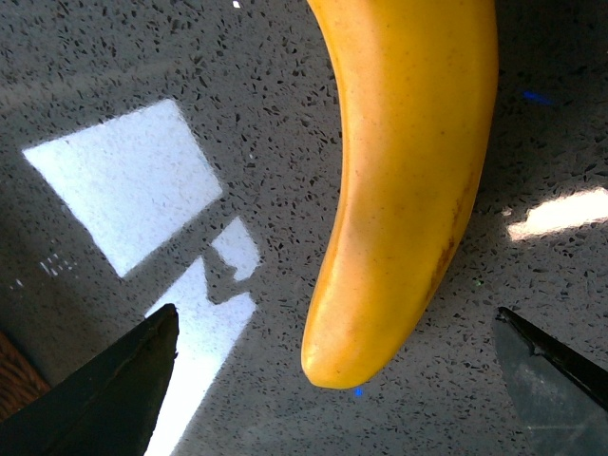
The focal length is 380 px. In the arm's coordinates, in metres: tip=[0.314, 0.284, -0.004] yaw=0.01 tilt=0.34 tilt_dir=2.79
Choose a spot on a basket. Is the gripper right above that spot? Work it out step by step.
Basket: pixel (22, 385)
Going straight down, the gripper lands at: (348, 284)
Offset right in the image ≈ -0.226 m
Offset up in the image ≈ -0.144 m
Image right, in the arm's axes = (cos(yaw), sin(yaw)) = (cos(0.01), sin(0.01)) = (1.000, 0.010)
Image up, in the arm's axes = (-sin(yaw), cos(yaw)) = (-0.010, 1.000)
Move = offset right · image right + offset up · image up = -0.226 · (1.000, 0.010) + (-0.144) · (-0.010, 1.000) = (-0.225, -0.146) m
Goal = tip + move = (0.314, 0.284) + (-0.225, -0.146) = (0.089, 0.138) m
Length of the move = √((-0.225)² + (-0.146)²) = 0.268 m
Lined up (within 0.02 m)? 0.268 ≥ 0.02, so no
